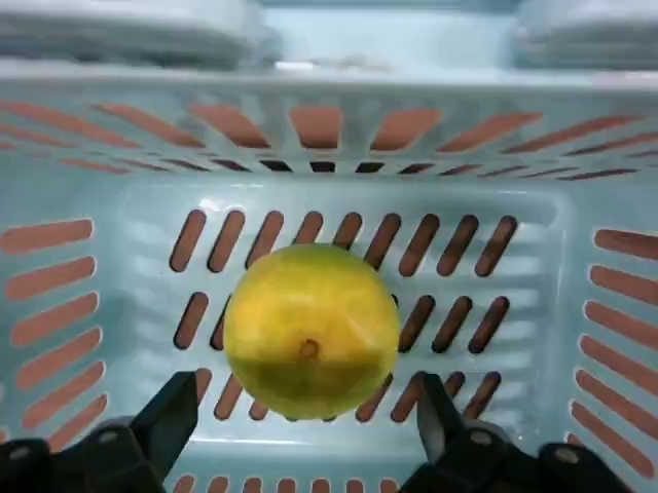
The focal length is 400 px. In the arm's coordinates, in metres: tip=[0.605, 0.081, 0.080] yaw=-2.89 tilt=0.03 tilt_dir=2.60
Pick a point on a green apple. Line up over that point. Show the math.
Green apple: at (313, 332)
Spot straight below the gripper: (311, 367)
Error right in the image ≈ 0.001 m
Error up in the image ≈ 0.015 m
Image right, in the arm's axes = (cos(yaw), sin(yaw)) = (cos(-2.89), sin(-2.89)) = (-0.969, -0.249)
Image up, in the arm's axes = (-sin(yaw), cos(yaw)) = (0.249, -0.969)
Move = error right · image right + error up · image up = 0.001 · (-0.969, -0.249) + 0.015 · (0.249, -0.969) = (0.003, -0.015) m
Target = tip + move = (0.605, 0.081) + (0.003, -0.015) = (0.608, 0.066) m
Length of the move = √(0.003² + (-0.015)²) = 0.015 m
Lined up before the move (within 0.02 m)? 0.015 < 0.02, so yes
